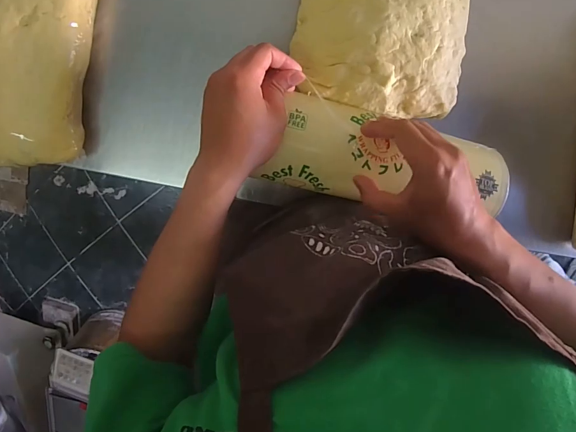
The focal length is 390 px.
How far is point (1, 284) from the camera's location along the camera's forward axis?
1.341 meters

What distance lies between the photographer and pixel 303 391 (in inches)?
7.68

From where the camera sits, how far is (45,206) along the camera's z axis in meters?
1.294

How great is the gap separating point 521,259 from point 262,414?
26.2 centimetres

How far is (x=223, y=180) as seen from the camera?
1.060 ft

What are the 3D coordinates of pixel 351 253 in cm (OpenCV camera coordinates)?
(4.9, 3.0, 30.7)

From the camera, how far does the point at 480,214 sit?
1.023 feet

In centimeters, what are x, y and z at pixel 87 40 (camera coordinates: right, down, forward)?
(-23.9, -19.8, 38.2)

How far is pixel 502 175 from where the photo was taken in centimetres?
39.2

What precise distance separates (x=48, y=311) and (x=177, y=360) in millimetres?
1327

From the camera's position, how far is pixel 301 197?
0.482 m

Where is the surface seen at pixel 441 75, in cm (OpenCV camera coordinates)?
(16.5, -15.2, 38.3)

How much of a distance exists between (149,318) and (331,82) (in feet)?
0.962

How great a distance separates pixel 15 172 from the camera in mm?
1243

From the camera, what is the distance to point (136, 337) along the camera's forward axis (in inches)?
13.25
